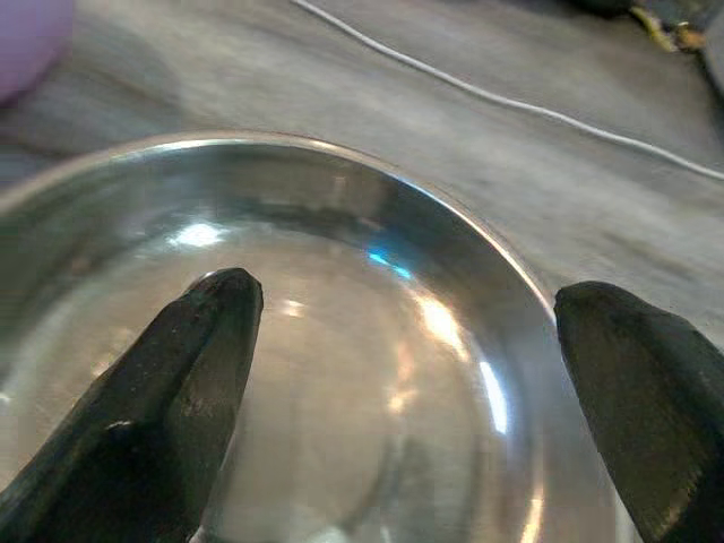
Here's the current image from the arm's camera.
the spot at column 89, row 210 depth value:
0.123 meters.
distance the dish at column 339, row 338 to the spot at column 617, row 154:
0.213 meters.
